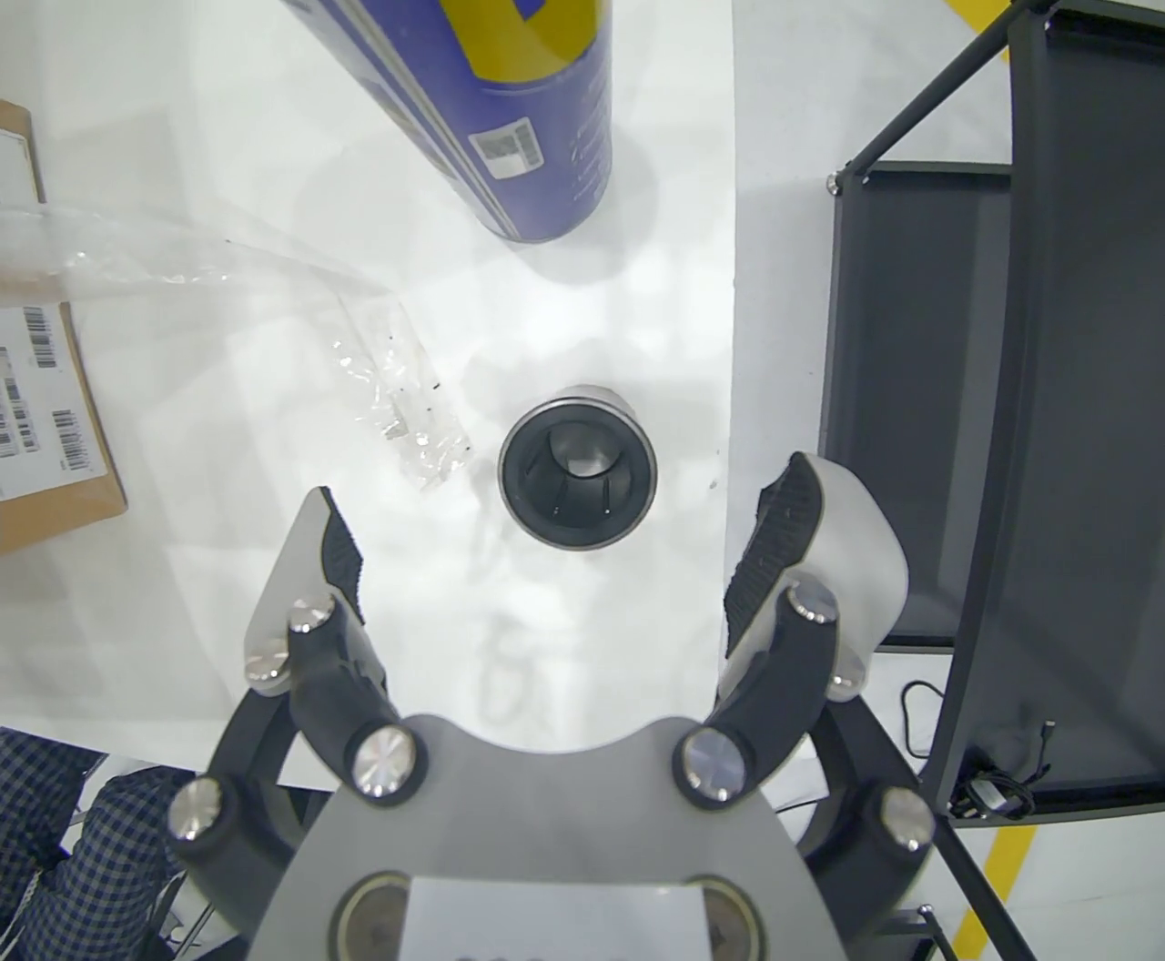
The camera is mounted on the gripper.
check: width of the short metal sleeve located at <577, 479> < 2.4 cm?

No.

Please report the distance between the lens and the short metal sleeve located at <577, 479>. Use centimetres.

15.1

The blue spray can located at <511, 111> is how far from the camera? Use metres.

0.093

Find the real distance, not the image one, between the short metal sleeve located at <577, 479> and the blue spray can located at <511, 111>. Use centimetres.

10.3

